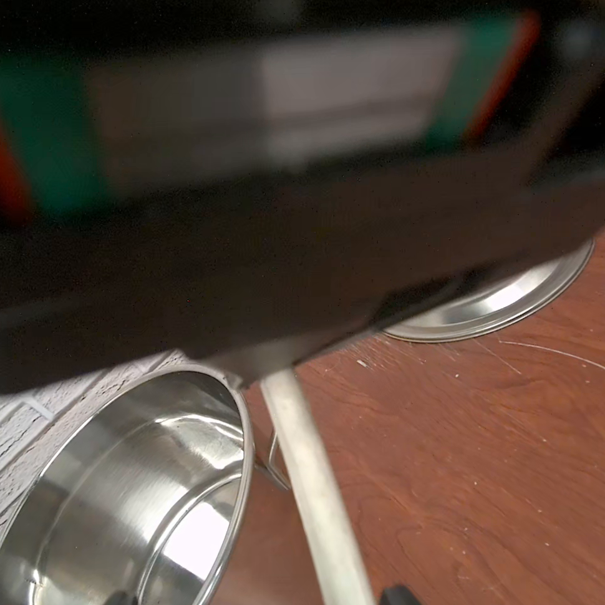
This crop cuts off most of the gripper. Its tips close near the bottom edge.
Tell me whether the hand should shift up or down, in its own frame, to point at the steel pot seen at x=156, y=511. The gripper should go down.
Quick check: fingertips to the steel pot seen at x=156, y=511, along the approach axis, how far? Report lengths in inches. 10.7 inches in the pointing direction.
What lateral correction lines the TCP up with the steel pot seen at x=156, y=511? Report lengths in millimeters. That's 113 millimeters to the left.
